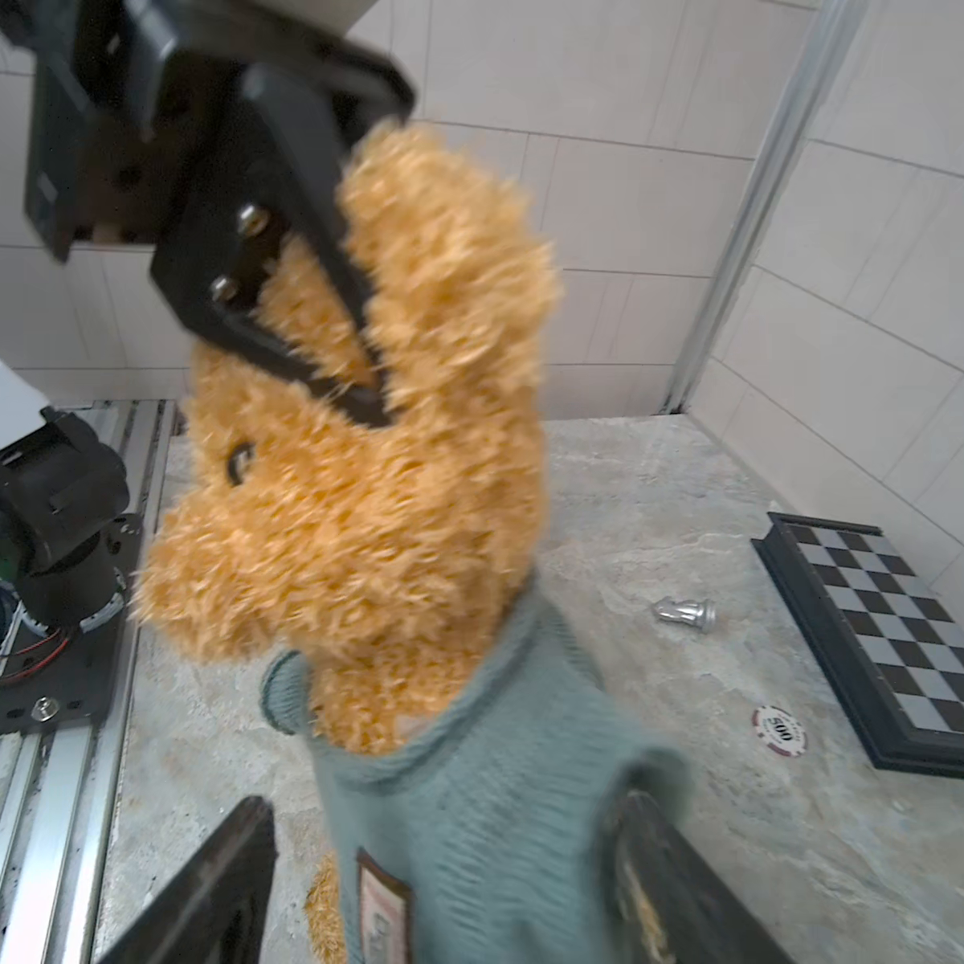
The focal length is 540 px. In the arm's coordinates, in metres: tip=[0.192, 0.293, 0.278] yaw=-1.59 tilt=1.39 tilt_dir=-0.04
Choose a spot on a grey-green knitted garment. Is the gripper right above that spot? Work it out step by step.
Grey-green knitted garment: at (473, 814)
Going straight down, the gripper lands at: (395, 946)
Offset right in the picture ≈ 0.014 m
Offset up in the picture ≈ 0.013 m
Picture right, in the arm's axes = (cos(yaw), sin(yaw)) = (cos(-1.59), sin(-1.59)) = (-0.019, -1.000)
Picture up, in the arm's axes = (-sin(yaw), cos(yaw)) = (1.000, -0.019)
Move = offset right × picture right + offset up × picture up = 0.014 × (-0.019, -1.000) + 0.013 × (1.000, -0.019) = (0.013, -0.014) m
New position = tip + move = (0.192, 0.293) + (0.013, -0.014) = (0.205, 0.279) m
Distance to move = √(0.013² + (-0.014)²) = 0.019 m
Lined up (within 0.02 m)? 0.019 < 0.02, so yes
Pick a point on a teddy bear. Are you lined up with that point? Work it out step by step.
Teddy bear: at (345, 544)
Going straight down, the gripper lands at: (395, 946)
Offset right in the picture ≈ -0.021 m
Offset up in the picture ≈ 0.055 m
Picture right, in the arm's axes = (cos(yaw), sin(yaw)) = (cos(-1.59), sin(-1.59)) = (-0.019, -1.000)
Picture up, in the arm's axes = (-sin(yaw), cos(yaw)) = (1.000, -0.019)
Move = offset right × picture right + offset up × picture up = -0.021 × (-0.019, -1.000) + 0.055 × (1.000, -0.019) = (0.055, 0.020) m
New position = tip + move = (0.192, 0.293) + (0.055, 0.020) = (0.247, 0.313) m
Distance to move = √(0.055² + 0.020²) = 0.059 m
Lined up (within 0.02 m)? 0.059 ≥ 0.02, so no
